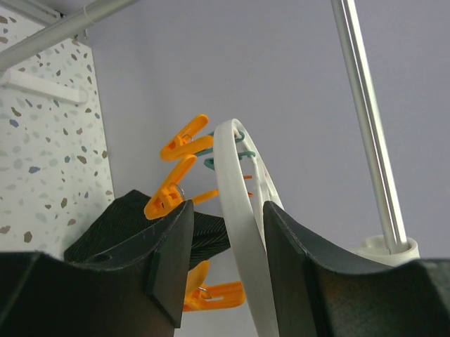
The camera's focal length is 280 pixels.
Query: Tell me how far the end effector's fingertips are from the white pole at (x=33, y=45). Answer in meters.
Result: About 0.438 m.
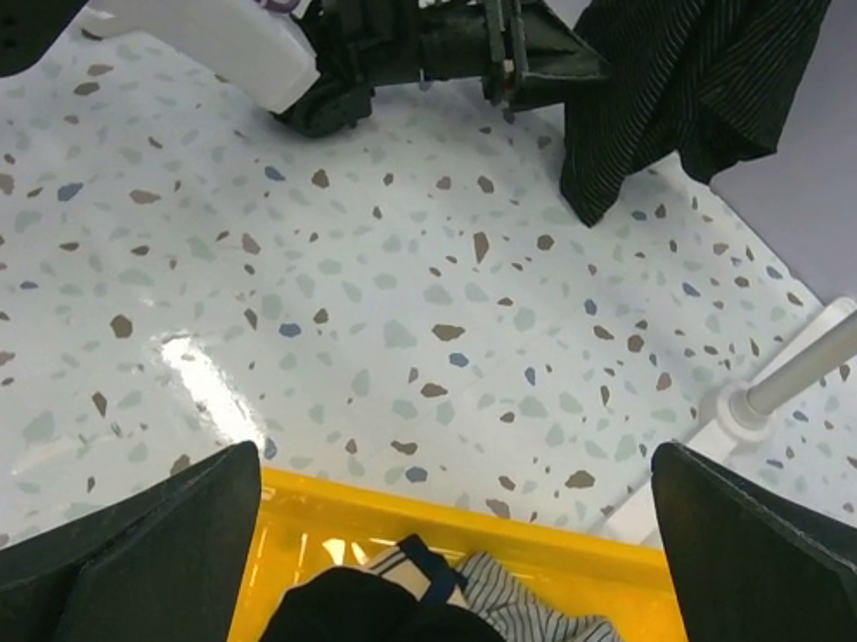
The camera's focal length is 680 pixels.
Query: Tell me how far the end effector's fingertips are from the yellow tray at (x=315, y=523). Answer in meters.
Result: About 0.332 m.
